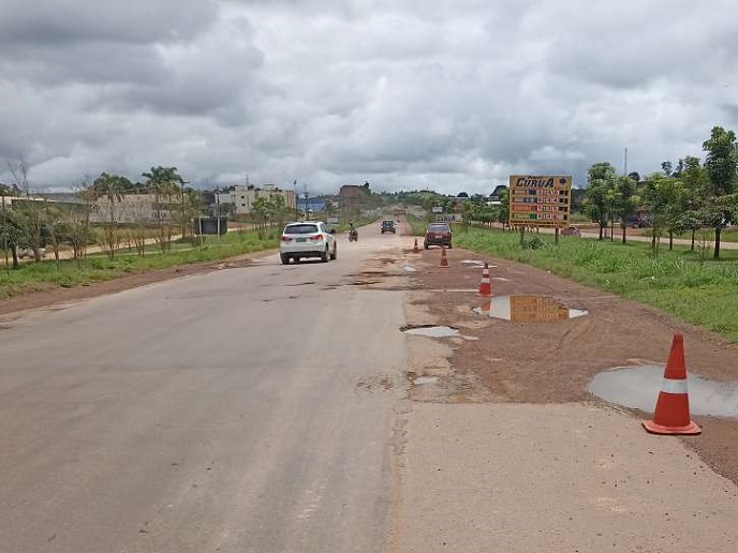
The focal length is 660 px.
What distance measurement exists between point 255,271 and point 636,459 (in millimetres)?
20048

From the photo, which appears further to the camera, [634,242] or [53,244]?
[634,242]

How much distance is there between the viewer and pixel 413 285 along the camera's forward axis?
1737cm

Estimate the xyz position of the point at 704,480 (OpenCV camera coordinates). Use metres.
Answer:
(2.22, 1.36, 4.27)

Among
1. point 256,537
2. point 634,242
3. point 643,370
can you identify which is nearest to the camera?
point 256,537

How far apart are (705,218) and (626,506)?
81.3 feet

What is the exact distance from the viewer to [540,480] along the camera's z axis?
4.30 metres

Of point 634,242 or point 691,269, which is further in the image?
point 634,242

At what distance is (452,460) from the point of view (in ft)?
15.4

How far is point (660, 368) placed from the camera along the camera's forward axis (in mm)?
7618

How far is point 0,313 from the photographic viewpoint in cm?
1383

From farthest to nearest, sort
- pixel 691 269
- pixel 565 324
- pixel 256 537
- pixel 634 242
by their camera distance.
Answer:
pixel 634 242 > pixel 691 269 > pixel 565 324 > pixel 256 537

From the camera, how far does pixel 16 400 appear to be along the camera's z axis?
21.5ft

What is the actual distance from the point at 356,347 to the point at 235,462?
4.27 meters

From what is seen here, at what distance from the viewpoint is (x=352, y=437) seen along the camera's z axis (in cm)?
527

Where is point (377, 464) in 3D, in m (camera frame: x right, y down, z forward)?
(0.06, 1.35, 4.69)

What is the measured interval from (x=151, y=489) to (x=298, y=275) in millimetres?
16552

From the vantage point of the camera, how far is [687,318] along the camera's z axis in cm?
1083

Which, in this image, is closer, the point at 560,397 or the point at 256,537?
the point at 256,537

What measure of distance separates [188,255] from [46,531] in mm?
30370

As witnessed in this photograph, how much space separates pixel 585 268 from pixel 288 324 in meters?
13.0

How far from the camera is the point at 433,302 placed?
1367cm

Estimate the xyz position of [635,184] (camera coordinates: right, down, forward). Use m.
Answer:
(17.98, -6.18, 43.56)
